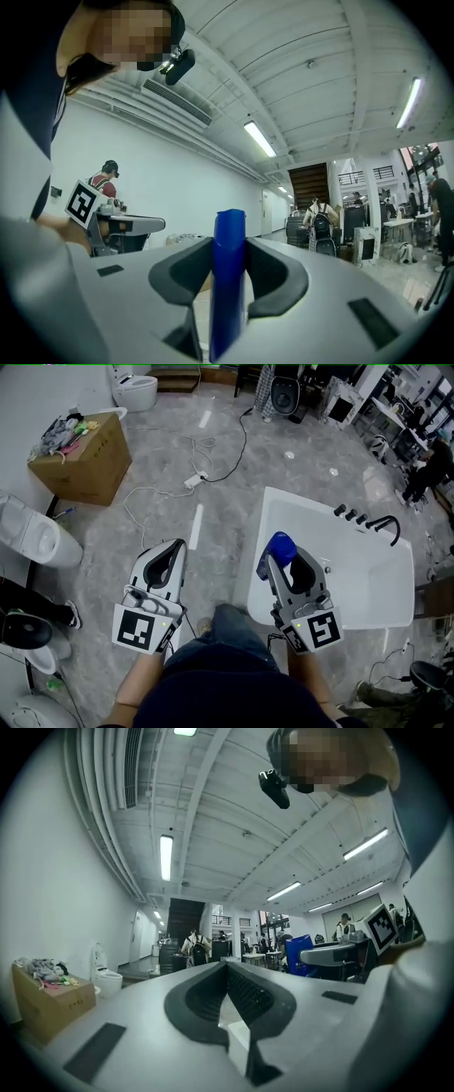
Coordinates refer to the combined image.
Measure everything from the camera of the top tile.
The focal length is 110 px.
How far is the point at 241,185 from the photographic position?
149.26 inches

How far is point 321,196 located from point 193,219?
4.56 metres

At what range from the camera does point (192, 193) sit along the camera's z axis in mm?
2378

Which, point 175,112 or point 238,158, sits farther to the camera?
point 238,158

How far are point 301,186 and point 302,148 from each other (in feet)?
5.61

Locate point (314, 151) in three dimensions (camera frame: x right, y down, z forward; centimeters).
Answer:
(248.6, -98.5, 256.8)

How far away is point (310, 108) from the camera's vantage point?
1.43 meters

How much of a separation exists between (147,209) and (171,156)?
3.904 ft

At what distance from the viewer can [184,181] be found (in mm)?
2275

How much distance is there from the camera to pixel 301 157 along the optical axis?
2982 millimetres

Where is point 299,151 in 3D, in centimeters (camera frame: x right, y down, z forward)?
(208.7, -97.0, 274.0)

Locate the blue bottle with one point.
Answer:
[227, 285]

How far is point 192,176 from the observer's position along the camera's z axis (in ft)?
8.02

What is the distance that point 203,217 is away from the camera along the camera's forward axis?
2.48 metres

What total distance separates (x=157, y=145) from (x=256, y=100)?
79.93 inches

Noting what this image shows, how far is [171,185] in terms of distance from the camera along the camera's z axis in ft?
6.74

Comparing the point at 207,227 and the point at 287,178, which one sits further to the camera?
the point at 287,178

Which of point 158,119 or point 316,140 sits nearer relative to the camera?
point 158,119
